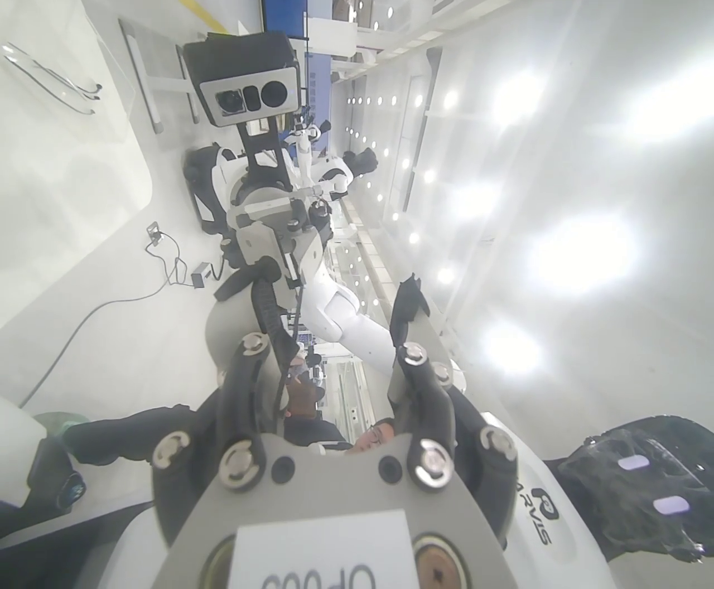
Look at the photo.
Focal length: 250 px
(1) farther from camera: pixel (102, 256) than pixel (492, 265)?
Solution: No
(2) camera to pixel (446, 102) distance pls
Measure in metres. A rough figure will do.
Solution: 5.1m
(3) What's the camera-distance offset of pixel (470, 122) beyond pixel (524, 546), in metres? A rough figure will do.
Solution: 4.3m
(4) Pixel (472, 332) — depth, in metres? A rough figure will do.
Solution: 4.9m
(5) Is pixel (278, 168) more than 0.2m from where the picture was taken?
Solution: Yes
